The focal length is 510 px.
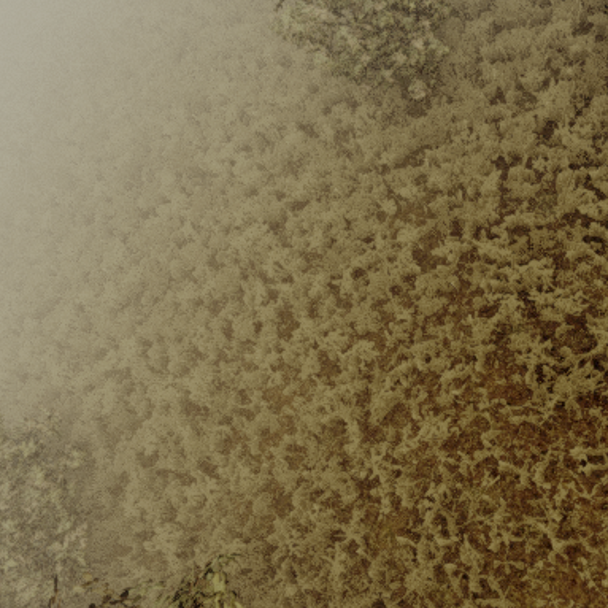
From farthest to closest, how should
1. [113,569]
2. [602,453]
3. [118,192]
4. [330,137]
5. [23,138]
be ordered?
[23,138] → [118,192] → [330,137] → [113,569] → [602,453]

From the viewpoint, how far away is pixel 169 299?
11.6 meters

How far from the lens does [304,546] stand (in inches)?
326

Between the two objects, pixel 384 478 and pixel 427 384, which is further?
pixel 427 384

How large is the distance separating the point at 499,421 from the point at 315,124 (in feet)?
25.8

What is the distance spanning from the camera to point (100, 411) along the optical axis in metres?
11.6

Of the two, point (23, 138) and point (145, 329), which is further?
point (23, 138)

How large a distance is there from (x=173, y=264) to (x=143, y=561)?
20.3 feet

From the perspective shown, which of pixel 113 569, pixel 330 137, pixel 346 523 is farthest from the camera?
pixel 330 137

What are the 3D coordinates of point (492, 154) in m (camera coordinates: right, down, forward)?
(3.30, -2.60, 8.66)

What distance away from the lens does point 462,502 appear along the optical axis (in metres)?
7.37

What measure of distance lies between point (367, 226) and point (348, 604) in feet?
20.6

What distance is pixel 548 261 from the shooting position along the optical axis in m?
7.84

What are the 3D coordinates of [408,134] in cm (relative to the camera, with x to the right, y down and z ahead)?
(212, -341, 1007)

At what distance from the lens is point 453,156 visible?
367 inches

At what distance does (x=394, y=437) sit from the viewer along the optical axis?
26.9ft

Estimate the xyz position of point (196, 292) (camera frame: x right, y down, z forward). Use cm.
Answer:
(-239, -25, 1155)

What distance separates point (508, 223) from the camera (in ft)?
27.7

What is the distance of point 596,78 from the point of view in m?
8.33

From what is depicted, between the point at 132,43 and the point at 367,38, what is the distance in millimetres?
11128

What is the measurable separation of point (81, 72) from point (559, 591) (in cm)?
1995

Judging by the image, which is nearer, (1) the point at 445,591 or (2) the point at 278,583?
(1) the point at 445,591

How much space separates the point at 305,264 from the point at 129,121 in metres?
8.30
